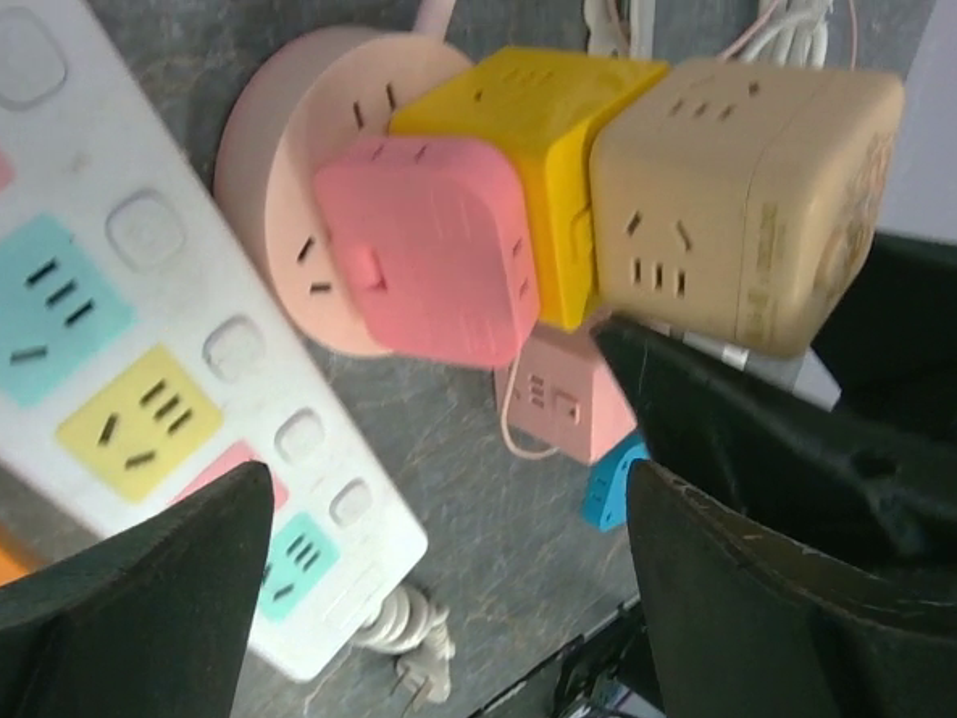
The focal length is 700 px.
In the camera image, which side of the yellow cube located at x=536, y=97 is the gripper on: left or right?
(A) left (B) right
Answer:
A
Estimate from the photo: is the pink plug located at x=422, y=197 more than 3 centimetres from the gripper's fingertips in a straight line?
(A) Yes (B) No
Answer:
A
Would a 7 centimetres advance of the gripper push its fingertips past the spot where they're even with the yellow cube located at x=536, y=97?
(A) No (B) Yes
Answer:
A
